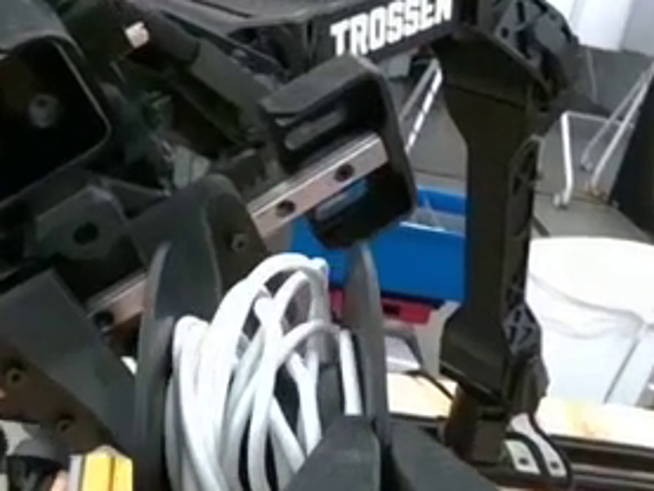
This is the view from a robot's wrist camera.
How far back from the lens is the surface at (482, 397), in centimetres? Approximately 66.6 cm.
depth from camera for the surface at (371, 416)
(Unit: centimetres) Approximately 10.7 cm.
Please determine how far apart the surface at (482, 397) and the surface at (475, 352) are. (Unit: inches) Approximately 1.9 in.
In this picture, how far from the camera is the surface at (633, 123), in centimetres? Approximately 462.3 cm.
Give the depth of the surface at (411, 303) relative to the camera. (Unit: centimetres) Approximately 208.7 cm.
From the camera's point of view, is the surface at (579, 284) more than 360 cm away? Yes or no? No.
